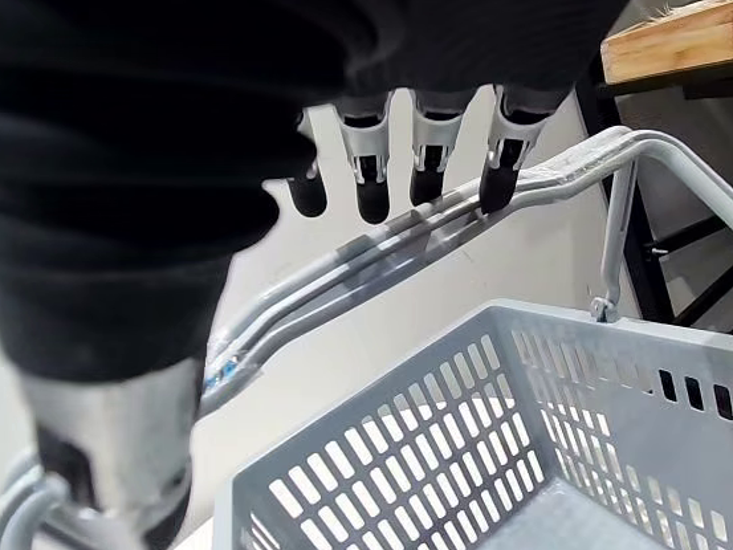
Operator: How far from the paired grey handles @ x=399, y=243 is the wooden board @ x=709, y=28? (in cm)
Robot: Approx. 60.6 cm
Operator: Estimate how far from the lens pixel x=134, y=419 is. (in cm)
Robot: Approx. 7.3 cm
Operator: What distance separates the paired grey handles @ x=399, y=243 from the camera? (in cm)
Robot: Approx. 16.5 cm
